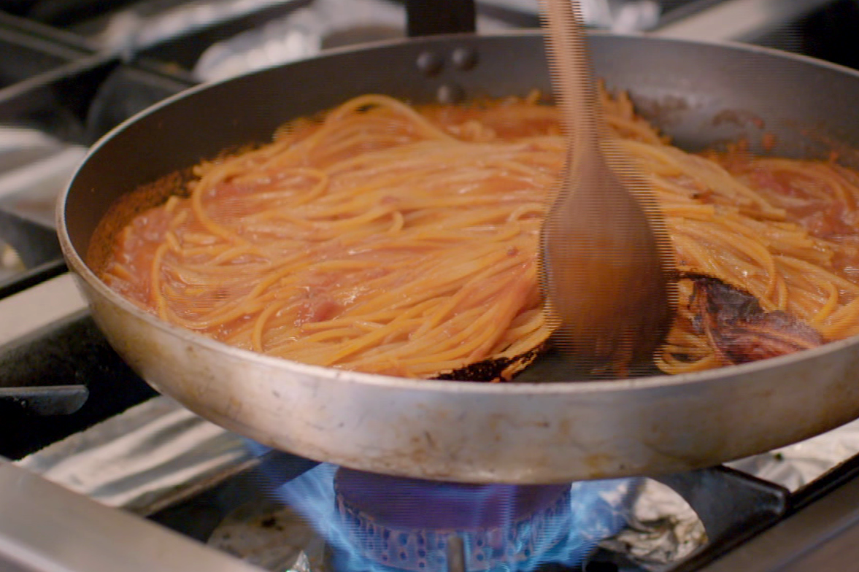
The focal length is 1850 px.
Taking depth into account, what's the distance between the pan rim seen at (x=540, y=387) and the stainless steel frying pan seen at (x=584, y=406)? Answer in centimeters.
1.5 cm
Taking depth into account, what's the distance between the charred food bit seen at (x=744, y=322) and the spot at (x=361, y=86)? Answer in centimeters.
26.4 cm
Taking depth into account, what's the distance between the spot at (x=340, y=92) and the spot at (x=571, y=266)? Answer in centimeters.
24.1 cm
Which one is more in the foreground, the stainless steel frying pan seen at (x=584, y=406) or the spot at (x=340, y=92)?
the stainless steel frying pan seen at (x=584, y=406)
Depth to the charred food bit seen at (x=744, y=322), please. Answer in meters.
0.691 m
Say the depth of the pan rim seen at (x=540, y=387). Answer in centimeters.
58.2 cm
